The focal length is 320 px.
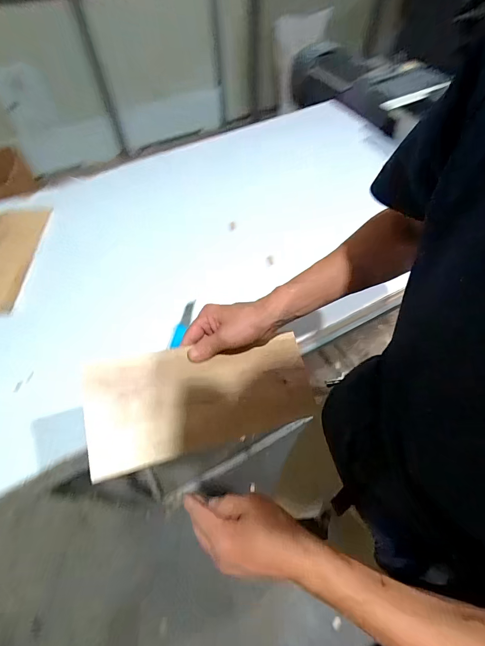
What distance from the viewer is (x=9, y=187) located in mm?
2252

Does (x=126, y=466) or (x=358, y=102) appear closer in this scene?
(x=126, y=466)

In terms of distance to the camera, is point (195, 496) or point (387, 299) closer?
point (195, 496)

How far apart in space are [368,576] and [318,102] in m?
1.312

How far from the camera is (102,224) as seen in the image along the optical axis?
3.329 feet

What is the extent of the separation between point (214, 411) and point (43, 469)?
0.284 meters

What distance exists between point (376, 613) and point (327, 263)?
0.359 meters

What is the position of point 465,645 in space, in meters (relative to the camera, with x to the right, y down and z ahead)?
(0.175, 0.254, 0.252)

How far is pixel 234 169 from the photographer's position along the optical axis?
1.069 m

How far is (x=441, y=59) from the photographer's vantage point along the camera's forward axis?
3.631 ft

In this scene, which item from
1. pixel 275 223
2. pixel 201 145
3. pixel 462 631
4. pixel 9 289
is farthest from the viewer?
pixel 275 223

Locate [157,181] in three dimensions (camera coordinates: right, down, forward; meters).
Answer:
(-0.277, -0.464, 1.048)

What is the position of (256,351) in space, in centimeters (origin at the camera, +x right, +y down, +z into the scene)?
(2.0, 4.2, 46.4)

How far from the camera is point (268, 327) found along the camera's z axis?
0.413 meters

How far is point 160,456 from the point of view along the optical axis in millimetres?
366

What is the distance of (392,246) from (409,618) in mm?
371

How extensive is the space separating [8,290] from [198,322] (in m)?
0.544

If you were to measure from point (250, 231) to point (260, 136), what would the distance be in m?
0.327

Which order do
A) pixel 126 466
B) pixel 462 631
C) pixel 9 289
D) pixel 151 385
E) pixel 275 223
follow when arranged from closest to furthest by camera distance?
1. pixel 462 631
2. pixel 126 466
3. pixel 151 385
4. pixel 9 289
5. pixel 275 223

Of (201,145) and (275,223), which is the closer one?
(201,145)

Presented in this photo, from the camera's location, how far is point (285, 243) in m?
1.326

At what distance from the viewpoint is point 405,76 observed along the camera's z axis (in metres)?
1.097

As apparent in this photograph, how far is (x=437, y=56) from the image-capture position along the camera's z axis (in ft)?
3.621
